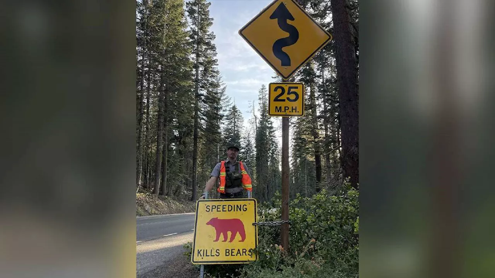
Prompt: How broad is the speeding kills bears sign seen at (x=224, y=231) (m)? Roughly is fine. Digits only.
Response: 1.0

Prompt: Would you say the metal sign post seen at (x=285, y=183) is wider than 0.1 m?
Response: No.

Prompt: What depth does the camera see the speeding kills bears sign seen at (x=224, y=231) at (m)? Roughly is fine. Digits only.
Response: 4.5

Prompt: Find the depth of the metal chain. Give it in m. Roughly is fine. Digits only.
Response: 4.5

